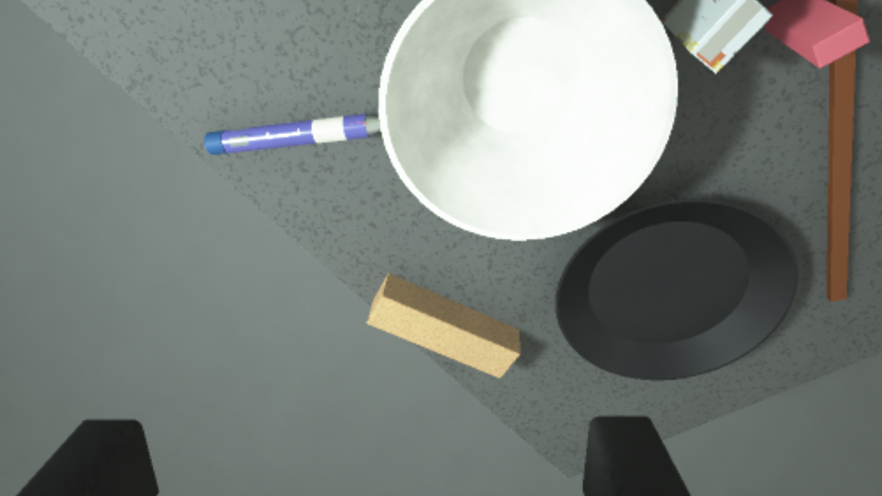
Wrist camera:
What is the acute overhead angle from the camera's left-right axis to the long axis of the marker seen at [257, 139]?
9°
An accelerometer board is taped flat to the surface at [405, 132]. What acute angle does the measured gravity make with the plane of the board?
27°
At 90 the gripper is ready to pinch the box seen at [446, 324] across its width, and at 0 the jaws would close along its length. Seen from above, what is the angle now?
26°
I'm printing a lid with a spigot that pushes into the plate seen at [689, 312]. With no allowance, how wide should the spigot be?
18.5 cm
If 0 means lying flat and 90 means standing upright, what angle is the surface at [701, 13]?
90°
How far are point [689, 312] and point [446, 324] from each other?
21.3 cm
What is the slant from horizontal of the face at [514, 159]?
56°
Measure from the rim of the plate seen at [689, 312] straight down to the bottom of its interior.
1.8 cm
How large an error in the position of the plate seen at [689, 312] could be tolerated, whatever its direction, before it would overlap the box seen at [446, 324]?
3.9 cm
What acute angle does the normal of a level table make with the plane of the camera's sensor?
56°
